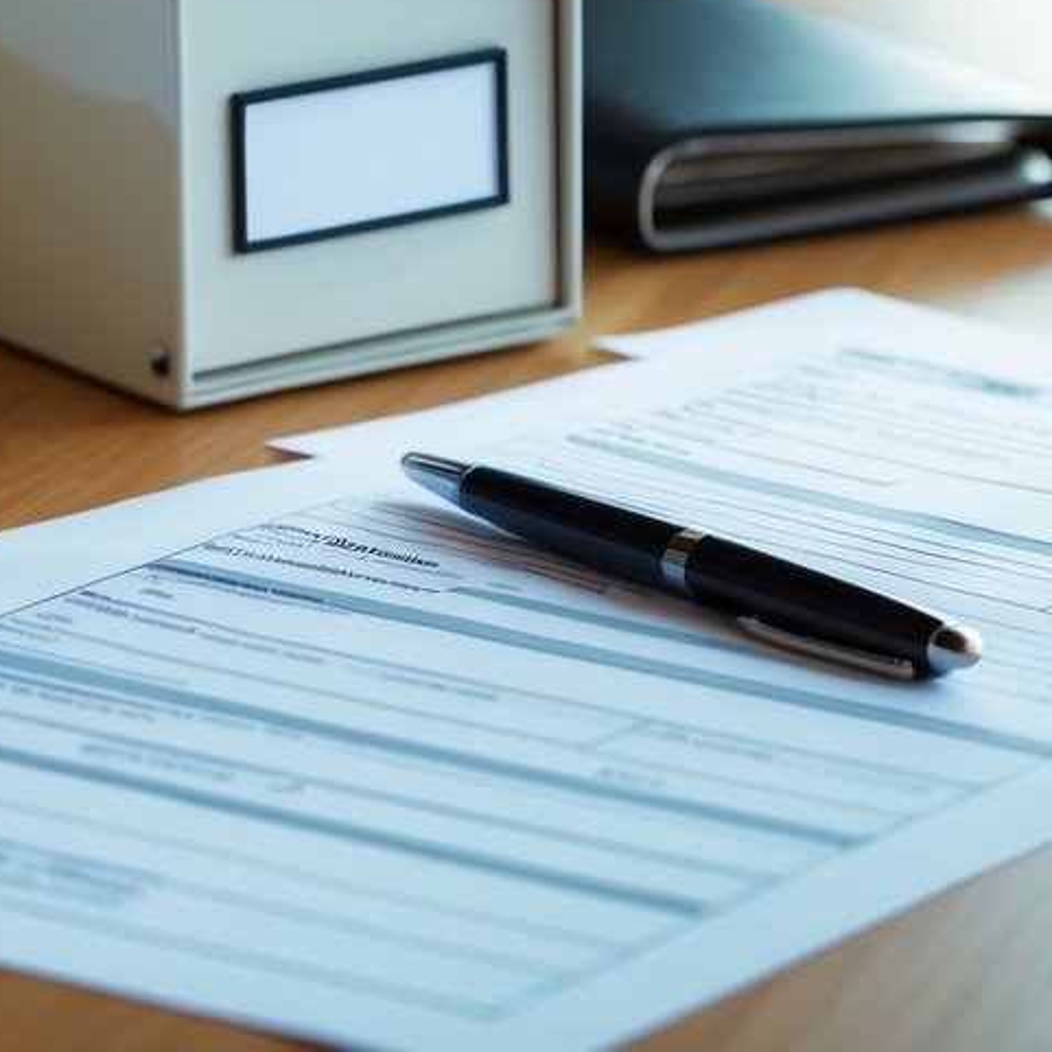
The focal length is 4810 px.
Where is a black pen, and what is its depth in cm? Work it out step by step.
Pixel: (711, 576)
Opposite edges: (403, 458), (967, 663)
Apparent size = √((967 − 403)² + (663 − 458)²) = 600 px
Real size ≈ 12.8 cm
Distance from the camera = focal length × real size / apparent size = 4810 × 12.8 / 600 = 102.6 cm
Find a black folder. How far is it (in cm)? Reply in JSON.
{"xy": [790, 121], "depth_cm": 129.5}
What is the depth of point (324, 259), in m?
1.192
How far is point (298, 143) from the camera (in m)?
1.181
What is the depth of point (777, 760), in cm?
97.0
